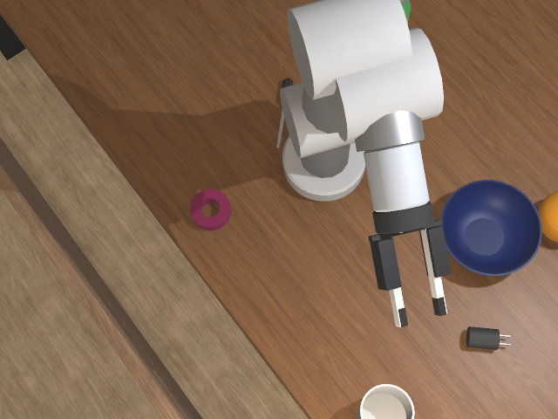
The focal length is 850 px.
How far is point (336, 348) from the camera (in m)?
1.311
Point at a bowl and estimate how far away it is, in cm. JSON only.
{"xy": [491, 228], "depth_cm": 136.6}
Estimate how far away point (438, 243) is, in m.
0.991
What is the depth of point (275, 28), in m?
1.503
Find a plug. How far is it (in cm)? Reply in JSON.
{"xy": [484, 338], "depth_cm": 128.3}
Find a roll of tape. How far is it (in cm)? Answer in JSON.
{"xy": [203, 201], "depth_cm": 137.8}
